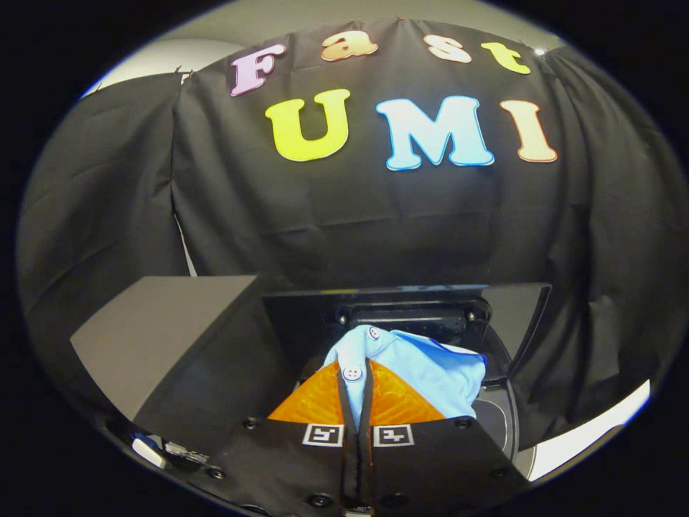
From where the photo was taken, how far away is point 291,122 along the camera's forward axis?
0.693m

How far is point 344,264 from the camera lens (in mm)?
835

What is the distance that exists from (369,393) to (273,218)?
812mm

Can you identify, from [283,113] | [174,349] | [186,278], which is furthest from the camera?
[283,113]

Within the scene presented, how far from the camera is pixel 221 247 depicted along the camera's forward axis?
0.861 meters

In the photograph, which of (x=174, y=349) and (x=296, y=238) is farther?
(x=296, y=238)

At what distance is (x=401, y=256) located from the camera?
773mm

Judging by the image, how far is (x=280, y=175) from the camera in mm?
767

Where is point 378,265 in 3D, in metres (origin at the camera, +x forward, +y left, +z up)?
(0.805, -0.117, -0.027)

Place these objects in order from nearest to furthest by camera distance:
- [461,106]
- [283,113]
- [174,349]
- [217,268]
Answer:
[174,349] → [461,106] → [283,113] → [217,268]

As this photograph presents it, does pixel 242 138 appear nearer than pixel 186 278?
No

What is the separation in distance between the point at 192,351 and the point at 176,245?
85.0 centimetres

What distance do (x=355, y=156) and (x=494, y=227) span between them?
0.525 meters

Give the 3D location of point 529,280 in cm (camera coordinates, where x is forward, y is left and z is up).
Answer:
(67.8, -68.8, -8.6)

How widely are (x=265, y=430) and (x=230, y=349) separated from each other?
229mm

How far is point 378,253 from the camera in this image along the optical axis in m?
0.790

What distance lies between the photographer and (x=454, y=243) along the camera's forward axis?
2.327ft

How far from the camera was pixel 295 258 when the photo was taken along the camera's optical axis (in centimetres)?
86.5

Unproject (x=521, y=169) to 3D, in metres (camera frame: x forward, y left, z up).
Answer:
(0.551, -0.565, 0.347)

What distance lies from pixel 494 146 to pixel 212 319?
2.810 ft

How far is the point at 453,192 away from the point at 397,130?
287 millimetres

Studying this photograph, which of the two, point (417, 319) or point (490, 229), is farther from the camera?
point (490, 229)

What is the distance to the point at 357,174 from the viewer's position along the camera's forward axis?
71.0 cm
